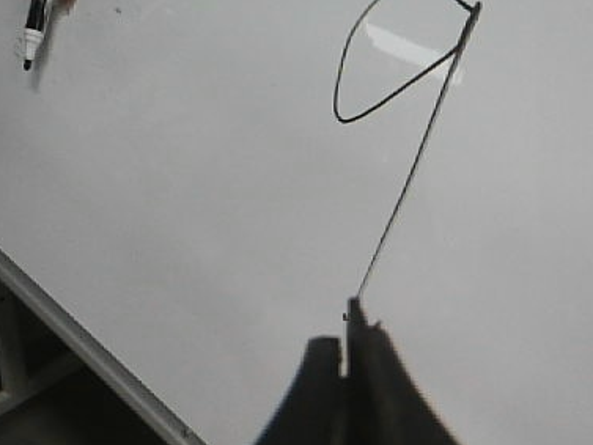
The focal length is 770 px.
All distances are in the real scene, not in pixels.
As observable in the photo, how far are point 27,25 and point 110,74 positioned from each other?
81 millimetres

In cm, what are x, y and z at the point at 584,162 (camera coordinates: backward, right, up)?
(-38.4, 14.5, 3.0)

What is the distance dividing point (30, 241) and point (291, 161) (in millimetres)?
254

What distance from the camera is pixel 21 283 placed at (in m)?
0.623

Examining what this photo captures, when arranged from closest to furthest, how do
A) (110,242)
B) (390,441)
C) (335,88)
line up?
(390,441) < (335,88) < (110,242)

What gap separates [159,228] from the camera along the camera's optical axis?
0.550 m

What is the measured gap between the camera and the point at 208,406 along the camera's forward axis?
20.36 inches

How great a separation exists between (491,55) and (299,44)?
0.426 ft

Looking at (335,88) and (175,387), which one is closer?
(335,88)

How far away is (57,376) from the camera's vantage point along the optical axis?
143.5cm

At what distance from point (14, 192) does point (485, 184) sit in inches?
15.72

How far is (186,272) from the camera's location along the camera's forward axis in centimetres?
53.4

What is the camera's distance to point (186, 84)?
54.0cm

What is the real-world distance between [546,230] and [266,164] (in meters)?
0.187

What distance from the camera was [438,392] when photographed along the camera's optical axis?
426 millimetres

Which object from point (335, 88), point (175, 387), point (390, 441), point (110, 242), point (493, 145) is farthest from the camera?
point (110, 242)

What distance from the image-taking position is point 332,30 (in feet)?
1.560

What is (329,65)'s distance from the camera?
1.561 ft

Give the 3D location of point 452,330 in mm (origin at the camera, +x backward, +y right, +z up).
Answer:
(-422, 85, -59)

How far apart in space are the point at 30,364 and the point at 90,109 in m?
0.893

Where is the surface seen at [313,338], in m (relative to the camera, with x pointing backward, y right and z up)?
(-0.474, 0.011, -0.070)
